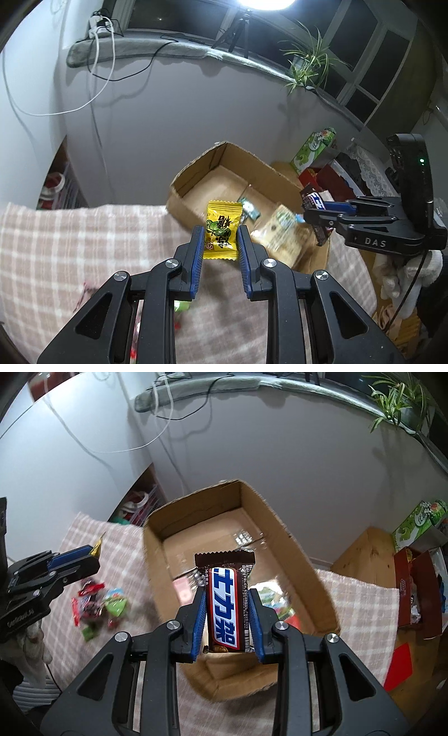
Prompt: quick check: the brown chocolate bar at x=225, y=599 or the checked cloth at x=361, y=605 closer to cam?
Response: the brown chocolate bar

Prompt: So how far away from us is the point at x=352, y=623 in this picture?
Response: ~0.189 metres

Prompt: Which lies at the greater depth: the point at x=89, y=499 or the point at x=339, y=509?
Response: the point at x=339, y=509

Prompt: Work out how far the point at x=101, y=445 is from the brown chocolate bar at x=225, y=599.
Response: ~0.602 metres

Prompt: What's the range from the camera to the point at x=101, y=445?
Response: ~0.374 metres

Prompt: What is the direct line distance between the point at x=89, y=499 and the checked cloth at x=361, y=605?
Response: ~0.723 metres

